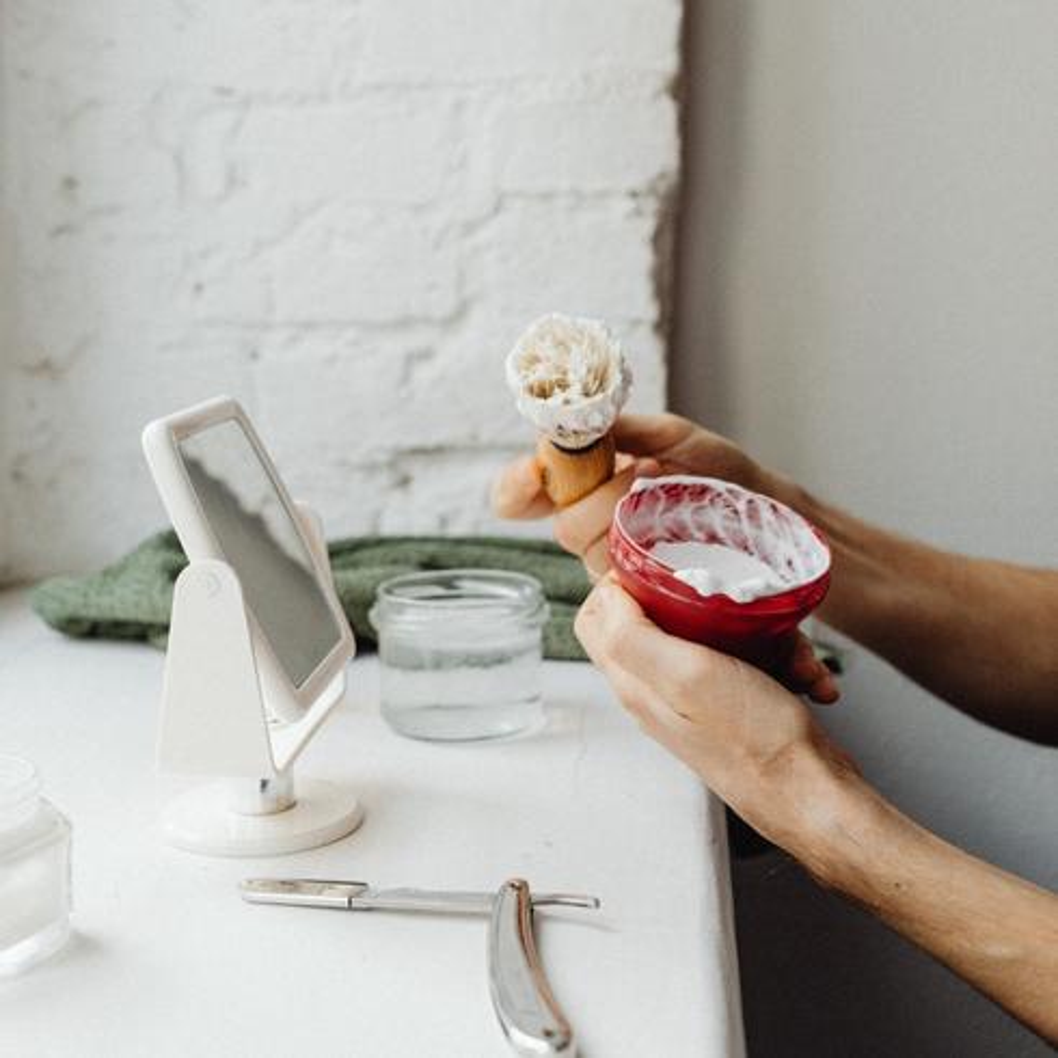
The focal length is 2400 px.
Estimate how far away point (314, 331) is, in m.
1.872
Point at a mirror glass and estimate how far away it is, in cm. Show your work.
Location: (262, 547)
Endpoints: (206, 428), (316, 668)
Size in pixels = √((316 − 206)² + (668 − 428)²) = 264 px
Physical size ≈ 14.0 cm
Depth = focal length × physical size ÷ size in pixels = 2400 × 14.0 ÷ 264 = 127.3 cm
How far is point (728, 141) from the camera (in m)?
1.860
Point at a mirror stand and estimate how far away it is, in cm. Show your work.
Location: (236, 735)
Endpoints: (184, 571), (275, 851)
Size in pixels = √((275 − 184)² + (851 − 571)²) = 294 px
Physical size ≈ 14.8 cm
Depth = focal length × physical size ÷ size in pixels = 2400 × 14.8 ÷ 294 = 120.8 cm
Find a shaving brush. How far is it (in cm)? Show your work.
Location: (571, 400)
Endpoints: (564, 316), (577, 499)
Size in pixels = √((577 − 564)² + (499 − 316)²) = 183 px
Physical size ≈ 9.8 cm
Depth = focal length × physical size ÷ size in pixels = 2400 × 9.8 ÷ 183 = 128.5 cm
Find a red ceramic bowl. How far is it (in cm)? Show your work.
Location: (730, 530)
Endpoints: (614, 514), (817, 605)
Size in pixels = √((817 − 614)² + (605 − 514)²) = 222 px
Physical size ≈ 11.3 cm
Depth = focal length × physical size ÷ size in pixels = 2400 × 11.3 ÷ 222 = 122.2 cm
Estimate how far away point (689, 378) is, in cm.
189.3
